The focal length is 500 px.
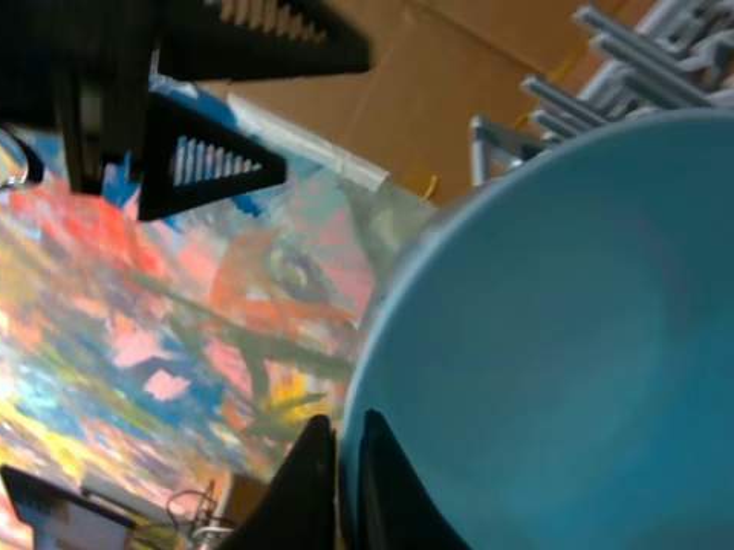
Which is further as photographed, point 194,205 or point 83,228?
point 83,228

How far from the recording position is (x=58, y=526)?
4.162ft

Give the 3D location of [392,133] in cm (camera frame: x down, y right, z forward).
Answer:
(-18.4, 3.2, 64.5)

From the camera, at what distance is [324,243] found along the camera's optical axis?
0.80 m

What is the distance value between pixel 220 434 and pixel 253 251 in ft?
2.13

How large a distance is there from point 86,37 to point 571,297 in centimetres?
15.6

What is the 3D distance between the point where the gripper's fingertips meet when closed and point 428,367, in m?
0.03

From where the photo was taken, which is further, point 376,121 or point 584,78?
point 376,121

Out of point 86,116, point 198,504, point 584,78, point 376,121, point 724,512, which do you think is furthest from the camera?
point 198,504

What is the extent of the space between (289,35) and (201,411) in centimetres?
118.0

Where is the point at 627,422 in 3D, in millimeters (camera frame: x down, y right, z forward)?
(38, 68, 132)

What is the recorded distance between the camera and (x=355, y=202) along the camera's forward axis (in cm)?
73.5

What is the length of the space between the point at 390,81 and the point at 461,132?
109 millimetres

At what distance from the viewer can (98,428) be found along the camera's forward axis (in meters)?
1.33

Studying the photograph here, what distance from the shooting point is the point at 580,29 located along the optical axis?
53.3cm

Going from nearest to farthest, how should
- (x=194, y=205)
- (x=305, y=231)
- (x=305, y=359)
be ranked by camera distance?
(x=194, y=205) < (x=305, y=231) < (x=305, y=359)

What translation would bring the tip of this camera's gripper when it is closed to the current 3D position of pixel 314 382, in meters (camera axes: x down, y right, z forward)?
(0.195, -0.108, 0.962)

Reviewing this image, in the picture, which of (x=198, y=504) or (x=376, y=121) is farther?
(x=198, y=504)

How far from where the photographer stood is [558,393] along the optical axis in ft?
0.42

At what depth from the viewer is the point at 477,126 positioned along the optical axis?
41.2 centimetres

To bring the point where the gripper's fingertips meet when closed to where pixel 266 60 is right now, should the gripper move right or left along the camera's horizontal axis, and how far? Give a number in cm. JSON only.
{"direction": "left", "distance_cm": 2.7}

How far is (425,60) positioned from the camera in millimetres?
577

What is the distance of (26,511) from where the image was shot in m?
1.24

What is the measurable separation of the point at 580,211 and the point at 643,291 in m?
0.03

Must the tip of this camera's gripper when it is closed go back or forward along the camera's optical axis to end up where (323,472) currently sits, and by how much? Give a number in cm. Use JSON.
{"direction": "back", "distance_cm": 2.0}

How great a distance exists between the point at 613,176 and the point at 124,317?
1.06 m

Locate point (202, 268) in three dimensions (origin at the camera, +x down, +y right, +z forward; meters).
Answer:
(-0.012, -0.295, 0.875)
